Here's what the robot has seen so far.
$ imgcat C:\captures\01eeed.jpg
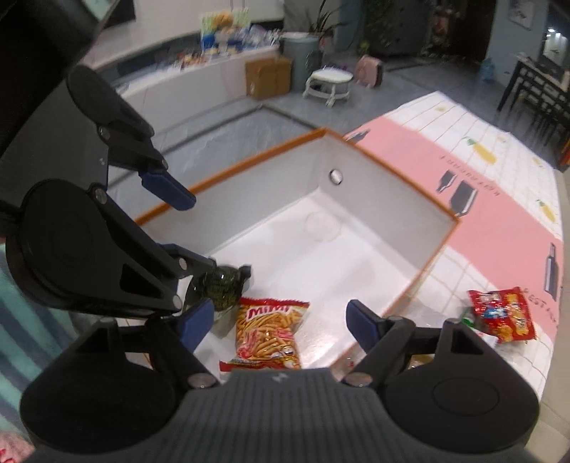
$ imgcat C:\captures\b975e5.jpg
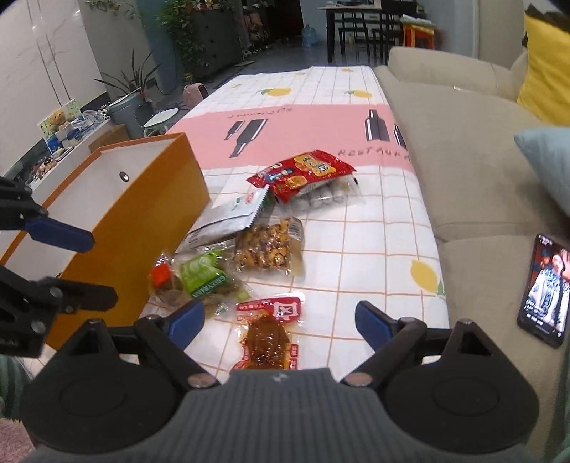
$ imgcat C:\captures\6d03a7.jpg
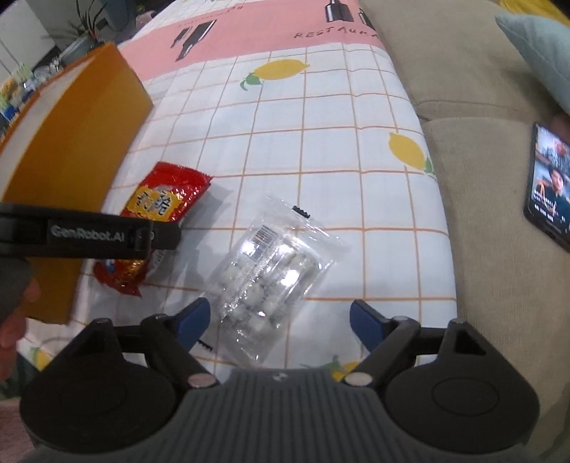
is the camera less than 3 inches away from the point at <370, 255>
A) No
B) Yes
A)
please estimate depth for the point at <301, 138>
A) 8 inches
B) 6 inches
A)
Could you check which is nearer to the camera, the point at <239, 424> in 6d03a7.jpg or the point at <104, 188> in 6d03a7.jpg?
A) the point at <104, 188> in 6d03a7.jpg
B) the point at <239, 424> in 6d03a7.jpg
B)
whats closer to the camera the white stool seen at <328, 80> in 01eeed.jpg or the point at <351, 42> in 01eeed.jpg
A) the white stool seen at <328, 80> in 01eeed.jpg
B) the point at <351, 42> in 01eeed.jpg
A)
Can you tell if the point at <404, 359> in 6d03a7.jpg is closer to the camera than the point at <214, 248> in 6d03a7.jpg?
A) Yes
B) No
A)
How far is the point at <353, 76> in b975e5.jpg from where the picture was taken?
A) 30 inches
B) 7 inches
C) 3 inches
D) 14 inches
A)
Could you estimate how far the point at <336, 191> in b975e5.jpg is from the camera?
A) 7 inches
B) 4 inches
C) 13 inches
C)
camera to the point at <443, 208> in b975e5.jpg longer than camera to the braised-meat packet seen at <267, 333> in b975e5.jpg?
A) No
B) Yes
B)
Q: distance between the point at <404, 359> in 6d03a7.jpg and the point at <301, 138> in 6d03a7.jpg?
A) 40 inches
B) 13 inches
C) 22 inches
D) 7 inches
D)
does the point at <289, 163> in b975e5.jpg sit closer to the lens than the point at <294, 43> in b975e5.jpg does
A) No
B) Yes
B)
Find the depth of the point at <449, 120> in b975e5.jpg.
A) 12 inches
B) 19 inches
B)
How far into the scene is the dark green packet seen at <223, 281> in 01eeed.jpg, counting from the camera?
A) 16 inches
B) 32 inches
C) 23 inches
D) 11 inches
D)
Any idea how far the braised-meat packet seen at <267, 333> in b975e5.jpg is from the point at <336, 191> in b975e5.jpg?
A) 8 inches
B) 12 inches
A)
